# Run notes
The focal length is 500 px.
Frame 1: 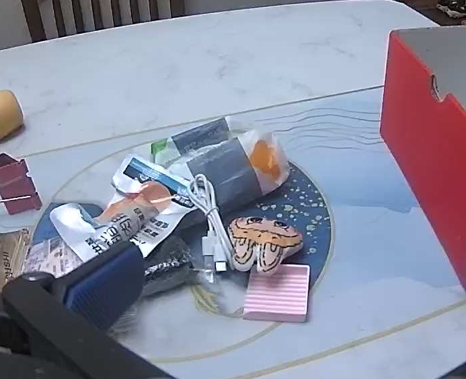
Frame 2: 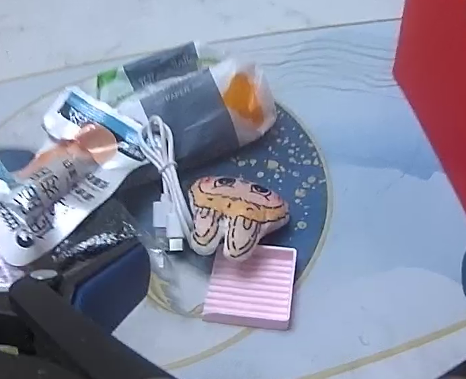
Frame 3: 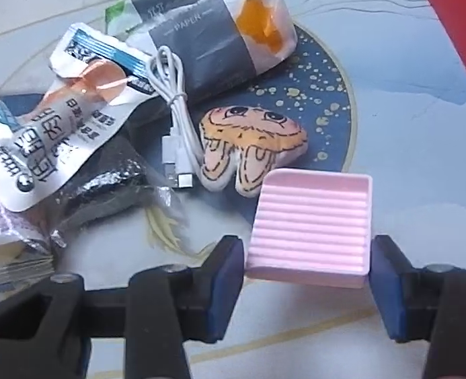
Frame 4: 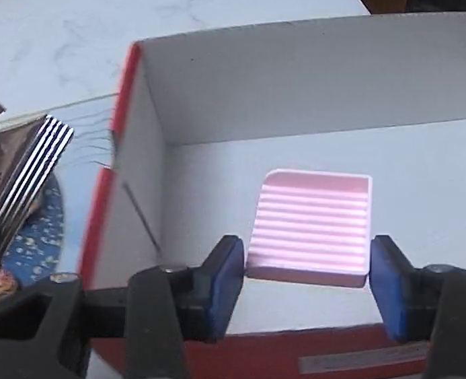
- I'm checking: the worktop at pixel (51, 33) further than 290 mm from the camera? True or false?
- true
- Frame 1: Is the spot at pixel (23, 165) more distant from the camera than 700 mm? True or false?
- false
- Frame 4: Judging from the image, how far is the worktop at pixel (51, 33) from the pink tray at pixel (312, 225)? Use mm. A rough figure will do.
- 515 mm
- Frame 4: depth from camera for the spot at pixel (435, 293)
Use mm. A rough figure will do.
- 97 mm
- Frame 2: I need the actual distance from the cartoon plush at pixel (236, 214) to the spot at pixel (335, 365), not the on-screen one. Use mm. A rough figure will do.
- 87 mm
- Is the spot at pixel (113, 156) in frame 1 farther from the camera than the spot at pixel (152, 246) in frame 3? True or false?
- true
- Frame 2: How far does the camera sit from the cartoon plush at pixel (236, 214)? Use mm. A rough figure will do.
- 249 mm
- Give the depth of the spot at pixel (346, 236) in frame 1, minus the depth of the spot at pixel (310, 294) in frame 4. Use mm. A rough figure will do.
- 62 mm
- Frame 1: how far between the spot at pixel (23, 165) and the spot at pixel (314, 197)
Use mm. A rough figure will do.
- 249 mm
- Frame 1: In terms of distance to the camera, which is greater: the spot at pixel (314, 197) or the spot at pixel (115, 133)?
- the spot at pixel (115, 133)
